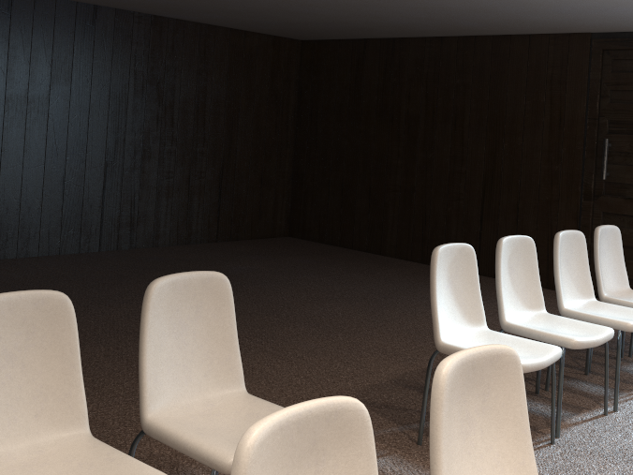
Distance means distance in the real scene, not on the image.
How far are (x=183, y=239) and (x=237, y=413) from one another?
21.3 ft

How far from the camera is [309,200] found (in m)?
10.1

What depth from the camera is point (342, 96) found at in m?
9.62

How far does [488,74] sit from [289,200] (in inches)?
126

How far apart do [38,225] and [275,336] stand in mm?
3408

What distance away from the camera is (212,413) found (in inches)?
113

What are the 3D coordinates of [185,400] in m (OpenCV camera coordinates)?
(-0.43, 0.54, 2.88)

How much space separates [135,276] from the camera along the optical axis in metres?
7.34

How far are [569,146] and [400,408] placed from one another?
13.7 feet

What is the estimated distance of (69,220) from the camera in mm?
8191

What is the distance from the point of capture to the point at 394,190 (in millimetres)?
9155

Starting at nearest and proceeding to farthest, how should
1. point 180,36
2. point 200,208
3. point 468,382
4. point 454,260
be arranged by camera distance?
1. point 468,382
2. point 454,260
3. point 180,36
4. point 200,208

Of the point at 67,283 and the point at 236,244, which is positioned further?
the point at 236,244

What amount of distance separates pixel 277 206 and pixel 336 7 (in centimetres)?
366

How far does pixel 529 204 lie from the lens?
7.98 metres

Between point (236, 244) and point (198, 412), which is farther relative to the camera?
point (236, 244)

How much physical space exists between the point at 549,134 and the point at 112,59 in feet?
14.4

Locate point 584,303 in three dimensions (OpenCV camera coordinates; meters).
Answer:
(1.61, 0.39, 4.96)

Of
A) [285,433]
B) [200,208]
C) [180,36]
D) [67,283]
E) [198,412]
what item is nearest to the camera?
[285,433]

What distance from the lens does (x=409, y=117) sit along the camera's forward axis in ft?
29.3

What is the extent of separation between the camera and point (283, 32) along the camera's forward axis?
928 centimetres

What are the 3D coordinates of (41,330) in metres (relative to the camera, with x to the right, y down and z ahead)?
(-0.81, 0.27, 2.52)

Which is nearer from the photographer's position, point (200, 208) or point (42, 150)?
point (42, 150)
